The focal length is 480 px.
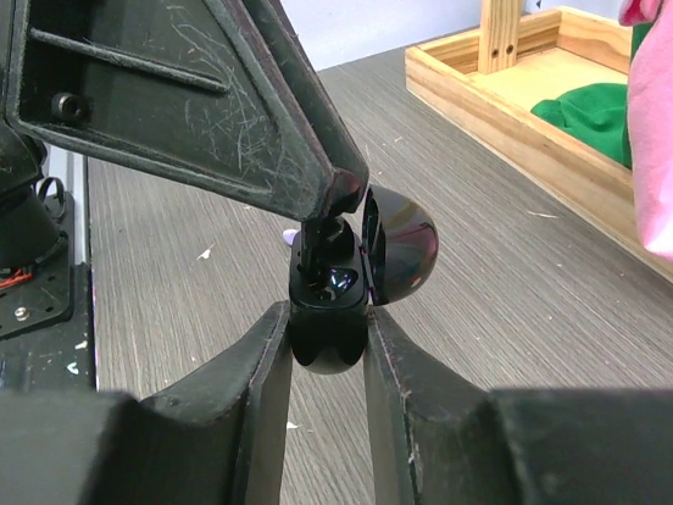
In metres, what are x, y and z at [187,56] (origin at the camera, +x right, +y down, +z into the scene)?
(-0.035, -0.045, 0.110)

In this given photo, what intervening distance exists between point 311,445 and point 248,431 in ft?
0.719

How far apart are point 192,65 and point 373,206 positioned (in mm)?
55

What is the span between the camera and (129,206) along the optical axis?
496 millimetres

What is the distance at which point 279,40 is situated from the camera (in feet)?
0.419

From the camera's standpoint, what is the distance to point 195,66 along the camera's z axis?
0.110 meters

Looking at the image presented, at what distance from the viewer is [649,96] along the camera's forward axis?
23.5cm

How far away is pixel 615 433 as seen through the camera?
32mm

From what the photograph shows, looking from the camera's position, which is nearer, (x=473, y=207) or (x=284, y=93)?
(x=284, y=93)

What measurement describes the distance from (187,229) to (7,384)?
0.188 meters

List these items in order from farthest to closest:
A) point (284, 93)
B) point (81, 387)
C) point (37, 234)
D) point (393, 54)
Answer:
point (393, 54), point (37, 234), point (81, 387), point (284, 93)

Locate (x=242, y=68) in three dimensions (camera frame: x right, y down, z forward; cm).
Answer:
(-2.1, -4.1, 10.7)

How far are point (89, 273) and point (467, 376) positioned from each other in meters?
0.333

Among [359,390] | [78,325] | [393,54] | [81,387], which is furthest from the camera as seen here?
[393,54]

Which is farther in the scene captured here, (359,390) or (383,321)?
(359,390)

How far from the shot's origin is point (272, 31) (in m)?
0.128

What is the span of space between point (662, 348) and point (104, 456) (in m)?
0.345

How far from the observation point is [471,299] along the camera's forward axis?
0.347 metres

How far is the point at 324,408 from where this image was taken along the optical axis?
296 millimetres

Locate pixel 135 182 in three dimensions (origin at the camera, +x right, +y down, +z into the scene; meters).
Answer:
(-0.223, -0.078, 0.530)

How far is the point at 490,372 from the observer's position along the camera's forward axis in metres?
0.300

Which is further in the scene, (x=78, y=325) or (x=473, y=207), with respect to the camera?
(x=473, y=207)

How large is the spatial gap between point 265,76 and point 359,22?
2.334 feet
